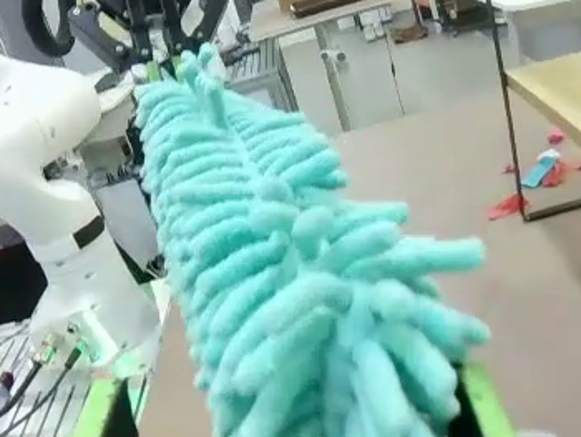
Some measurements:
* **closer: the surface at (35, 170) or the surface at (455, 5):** the surface at (35, 170)
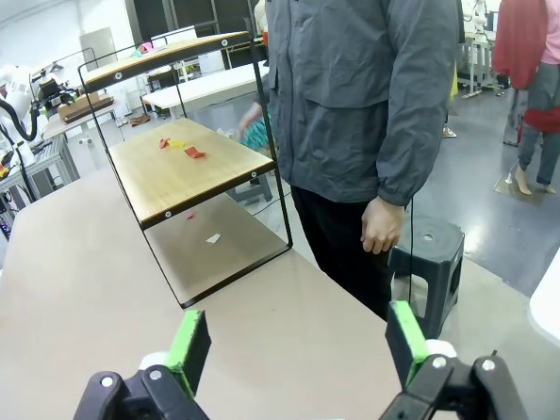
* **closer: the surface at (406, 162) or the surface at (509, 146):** the surface at (406, 162)
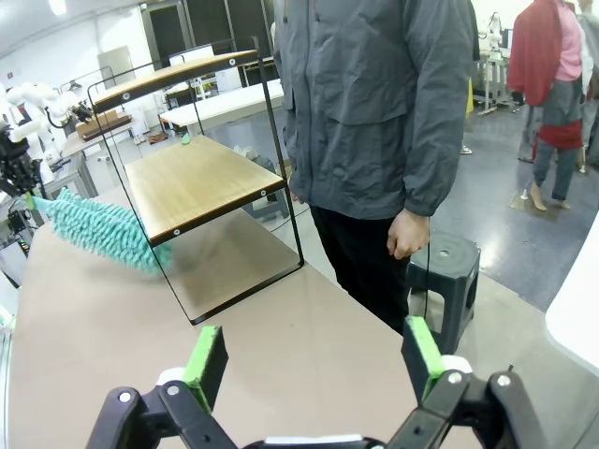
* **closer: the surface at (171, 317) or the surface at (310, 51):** the surface at (171, 317)
